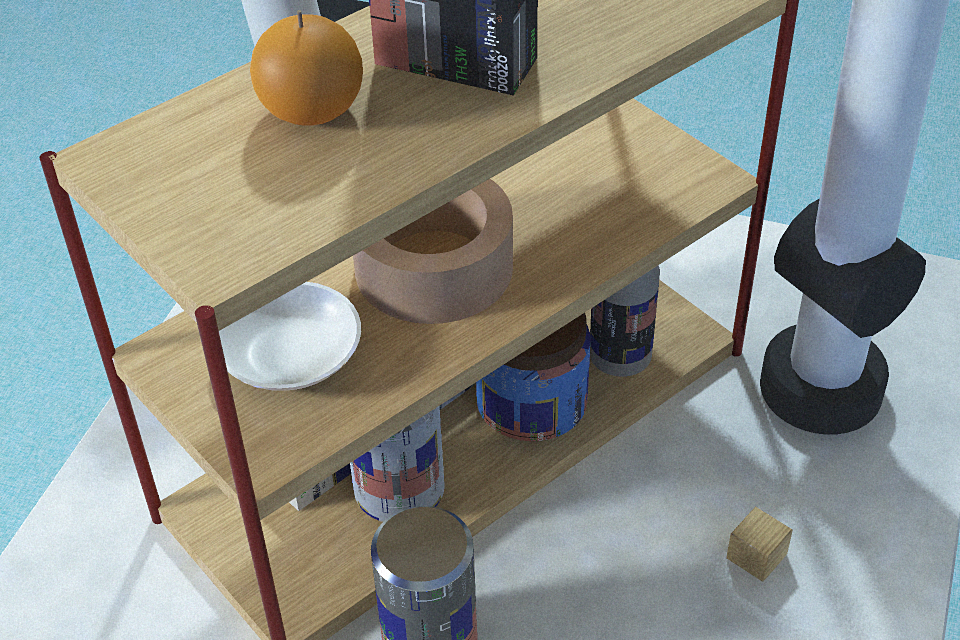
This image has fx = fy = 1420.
depth of the bowl at (293,339)
=> Somewhere near 94.5 centimeters.
What is the distance between the camera and the cube at (759,544)?
=> Around 101.2 centimeters.
what is distance between the cube at (759,544) and the can at (425,576)
=> They're about 26.2 centimeters apart.
Give me the depth of the can at (425,576).
=> It's 89.2 centimeters away.
